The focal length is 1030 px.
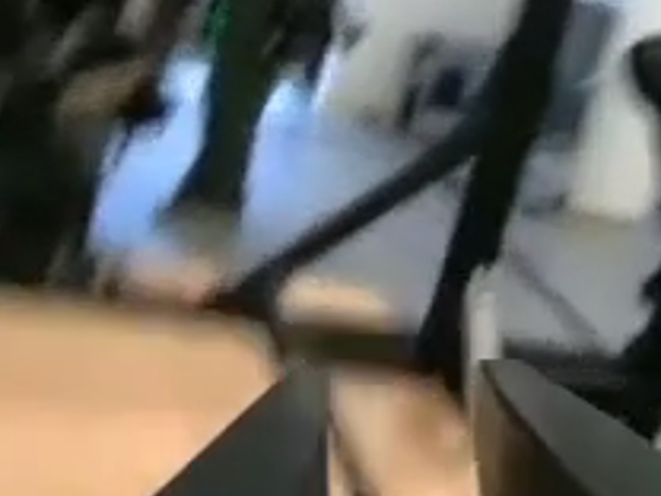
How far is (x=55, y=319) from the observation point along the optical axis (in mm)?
549

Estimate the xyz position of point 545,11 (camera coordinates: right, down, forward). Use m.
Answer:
(0.172, -0.191, 0.833)

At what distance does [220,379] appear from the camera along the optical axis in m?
0.530

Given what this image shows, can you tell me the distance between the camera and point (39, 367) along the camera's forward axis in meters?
0.497

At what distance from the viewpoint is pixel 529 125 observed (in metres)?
0.852

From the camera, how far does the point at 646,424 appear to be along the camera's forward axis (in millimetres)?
995

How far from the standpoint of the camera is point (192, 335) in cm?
57.3

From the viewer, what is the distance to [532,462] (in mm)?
85

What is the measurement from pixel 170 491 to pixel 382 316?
0.883 metres

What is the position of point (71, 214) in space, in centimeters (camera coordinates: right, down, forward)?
(-19.5, -2.5, 76.7)

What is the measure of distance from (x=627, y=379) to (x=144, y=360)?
585 millimetres

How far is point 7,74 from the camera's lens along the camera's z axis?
22.39 inches

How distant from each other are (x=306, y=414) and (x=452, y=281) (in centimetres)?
80.5

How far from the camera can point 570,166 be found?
4416 millimetres

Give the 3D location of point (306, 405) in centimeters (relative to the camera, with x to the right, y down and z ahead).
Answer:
(-0.2, 1.4, 9.2)

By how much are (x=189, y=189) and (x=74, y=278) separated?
2.408m
